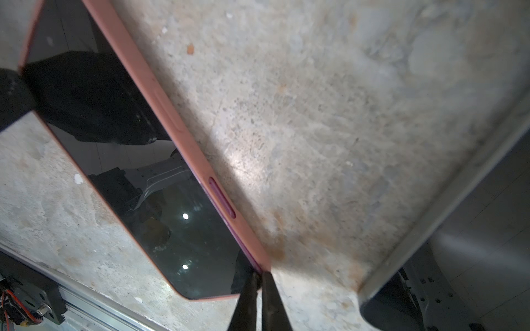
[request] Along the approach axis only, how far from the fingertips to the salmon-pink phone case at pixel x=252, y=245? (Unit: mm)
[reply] about 9 millimeters
